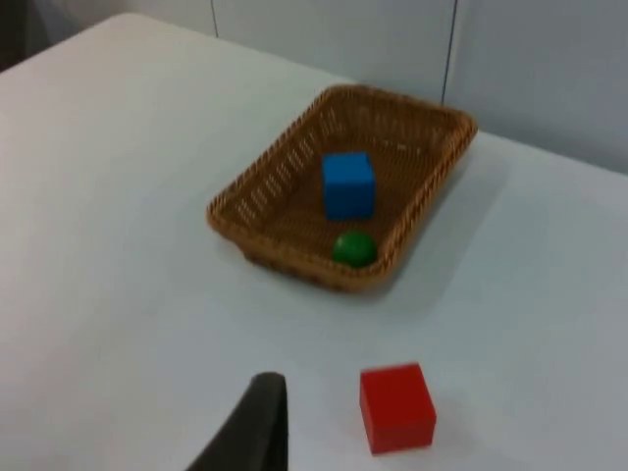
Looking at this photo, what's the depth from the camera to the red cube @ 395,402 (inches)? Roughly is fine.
18 inches
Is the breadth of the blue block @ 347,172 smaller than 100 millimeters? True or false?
True
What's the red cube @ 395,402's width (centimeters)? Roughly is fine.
5 centimeters
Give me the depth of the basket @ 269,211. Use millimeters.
648 millimeters
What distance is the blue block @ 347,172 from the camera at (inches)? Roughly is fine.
24 inches
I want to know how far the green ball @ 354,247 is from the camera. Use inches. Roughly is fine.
22 inches
